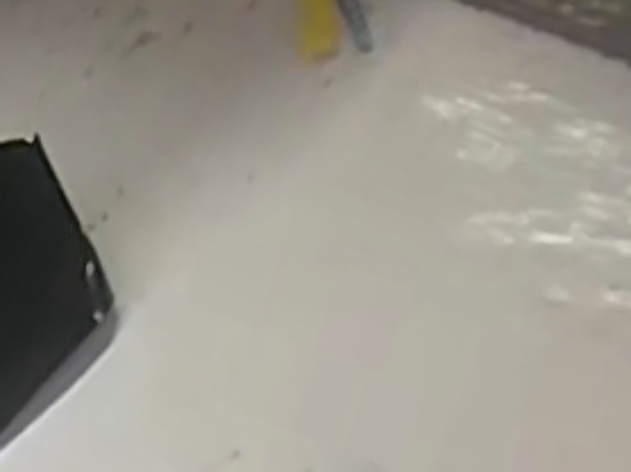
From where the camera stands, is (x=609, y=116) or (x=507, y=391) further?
(x=609, y=116)

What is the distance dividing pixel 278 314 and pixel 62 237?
0.271 feet

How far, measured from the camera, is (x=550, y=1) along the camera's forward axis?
0.67 metres

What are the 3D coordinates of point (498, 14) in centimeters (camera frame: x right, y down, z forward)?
(8.5, -10.3, 67.9)

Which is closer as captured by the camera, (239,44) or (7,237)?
(7,237)

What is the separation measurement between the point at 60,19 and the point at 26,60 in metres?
0.04

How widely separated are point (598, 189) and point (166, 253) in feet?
0.60

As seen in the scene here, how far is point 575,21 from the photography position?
2.183ft

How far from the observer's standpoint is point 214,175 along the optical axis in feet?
1.94

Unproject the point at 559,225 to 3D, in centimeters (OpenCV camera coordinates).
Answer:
(9.8, -0.5, 59.7)

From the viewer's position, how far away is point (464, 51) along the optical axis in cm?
66.9

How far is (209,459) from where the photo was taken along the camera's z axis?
0.49 m

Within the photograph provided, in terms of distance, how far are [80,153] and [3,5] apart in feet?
0.38

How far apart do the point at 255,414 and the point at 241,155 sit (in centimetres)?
14.3

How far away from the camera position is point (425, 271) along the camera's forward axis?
1.861ft

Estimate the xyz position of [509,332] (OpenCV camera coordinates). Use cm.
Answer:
(7.1, 3.5, 55.1)

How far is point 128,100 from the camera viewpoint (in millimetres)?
611

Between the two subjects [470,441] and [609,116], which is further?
[609,116]

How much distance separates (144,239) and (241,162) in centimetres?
6.1

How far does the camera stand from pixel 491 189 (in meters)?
0.61

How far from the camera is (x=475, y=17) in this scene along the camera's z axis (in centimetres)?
68.0
